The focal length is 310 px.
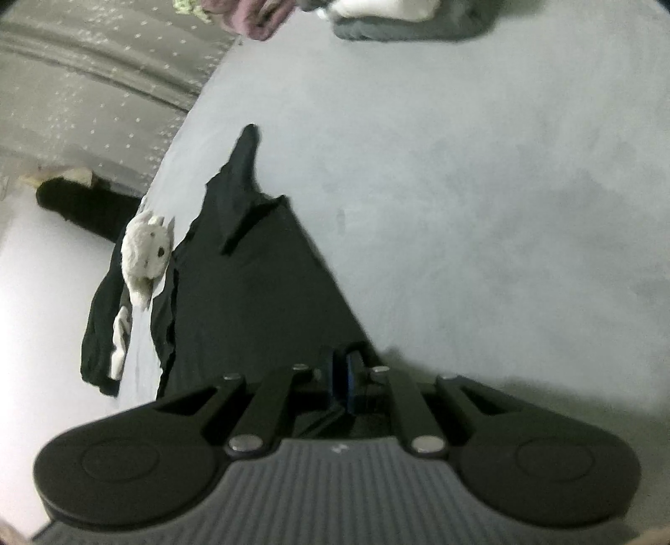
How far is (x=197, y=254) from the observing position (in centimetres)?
45.4

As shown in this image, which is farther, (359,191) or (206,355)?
(206,355)

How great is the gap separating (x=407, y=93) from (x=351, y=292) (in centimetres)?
16.5

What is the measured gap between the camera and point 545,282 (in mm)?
120

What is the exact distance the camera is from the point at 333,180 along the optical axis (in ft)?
0.831

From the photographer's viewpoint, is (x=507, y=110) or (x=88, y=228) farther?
(x=88, y=228)

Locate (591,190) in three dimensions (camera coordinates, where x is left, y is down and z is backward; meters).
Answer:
(-0.122, -0.042, -0.108)

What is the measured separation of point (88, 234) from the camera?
201.3 centimetres

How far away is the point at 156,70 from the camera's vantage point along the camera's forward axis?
1593mm

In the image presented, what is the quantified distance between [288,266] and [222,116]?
1.865ft

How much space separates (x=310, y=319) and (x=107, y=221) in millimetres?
2692

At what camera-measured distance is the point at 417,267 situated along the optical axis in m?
0.175

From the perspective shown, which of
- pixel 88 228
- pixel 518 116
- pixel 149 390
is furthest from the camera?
pixel 88 228

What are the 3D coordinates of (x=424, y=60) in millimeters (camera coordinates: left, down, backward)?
(-73, -183, -210)

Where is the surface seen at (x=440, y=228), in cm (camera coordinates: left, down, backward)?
(-5.8, -2.8, -16.9)

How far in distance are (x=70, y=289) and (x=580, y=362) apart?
258.7 centimetres

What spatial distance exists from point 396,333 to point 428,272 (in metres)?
0.039

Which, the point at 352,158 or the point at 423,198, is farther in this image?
the point at 352,158

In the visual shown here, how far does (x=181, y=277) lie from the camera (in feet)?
1.619

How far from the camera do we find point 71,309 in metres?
1.586

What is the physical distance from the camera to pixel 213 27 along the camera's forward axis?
60.65 inches

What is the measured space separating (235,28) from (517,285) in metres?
0.945

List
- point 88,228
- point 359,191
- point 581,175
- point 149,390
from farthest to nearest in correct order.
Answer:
point 88,228, point 149,390, point 359,191, point 581,175
